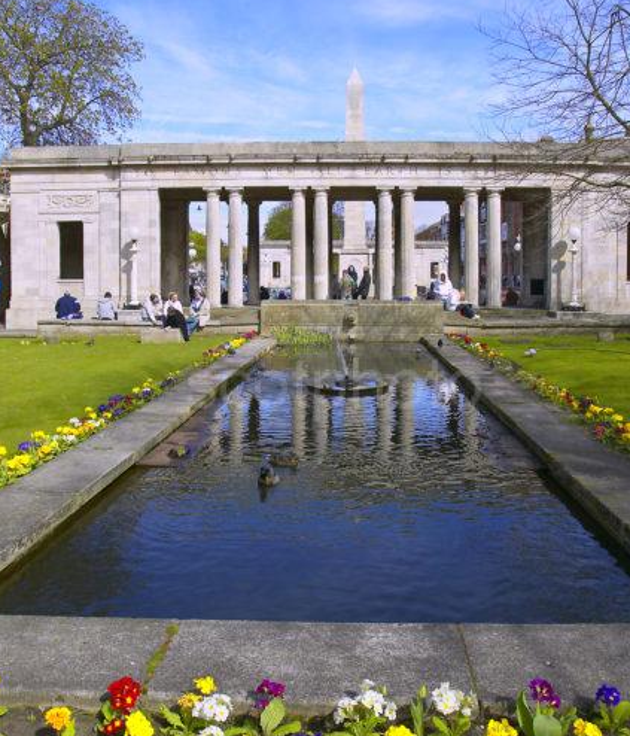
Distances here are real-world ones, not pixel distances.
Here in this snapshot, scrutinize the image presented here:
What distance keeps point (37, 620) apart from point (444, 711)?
2.23m

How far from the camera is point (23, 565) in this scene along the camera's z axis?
5911mm

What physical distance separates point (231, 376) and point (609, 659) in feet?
40.0

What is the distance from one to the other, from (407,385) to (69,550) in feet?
33.1

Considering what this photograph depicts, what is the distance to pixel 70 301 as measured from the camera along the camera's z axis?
34216mm

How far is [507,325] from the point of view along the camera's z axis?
2775cm

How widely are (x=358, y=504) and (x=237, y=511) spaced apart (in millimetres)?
1022

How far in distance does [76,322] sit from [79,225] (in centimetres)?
1814

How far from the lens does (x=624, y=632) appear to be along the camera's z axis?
4.26m

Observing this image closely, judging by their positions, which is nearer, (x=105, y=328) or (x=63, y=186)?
(x=105, y=328)

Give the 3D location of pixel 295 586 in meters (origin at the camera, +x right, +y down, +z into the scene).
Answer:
(-0.12, 1.38, 5.51)

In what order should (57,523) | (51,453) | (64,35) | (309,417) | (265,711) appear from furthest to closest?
(64,35) > (309,417) > (51,453) > (57,523) > (265,711)

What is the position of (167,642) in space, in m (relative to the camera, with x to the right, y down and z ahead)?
(-0.70, 1.30, 4.15)

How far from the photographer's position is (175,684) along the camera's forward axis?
12.1 ft

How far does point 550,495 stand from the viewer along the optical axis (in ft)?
25.6

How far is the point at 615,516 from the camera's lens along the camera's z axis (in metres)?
6.38

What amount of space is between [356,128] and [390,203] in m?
6.91

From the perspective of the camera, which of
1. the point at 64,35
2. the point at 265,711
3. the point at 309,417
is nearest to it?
the point at 265,711

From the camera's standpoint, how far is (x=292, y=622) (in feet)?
14.8

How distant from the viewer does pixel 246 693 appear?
3.60 metres

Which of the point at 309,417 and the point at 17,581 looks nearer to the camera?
the point at 17,581

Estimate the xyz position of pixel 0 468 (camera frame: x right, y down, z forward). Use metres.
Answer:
(-2.70, 0.86, 7.59)

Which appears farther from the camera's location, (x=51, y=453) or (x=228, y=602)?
(x=51, y=453)
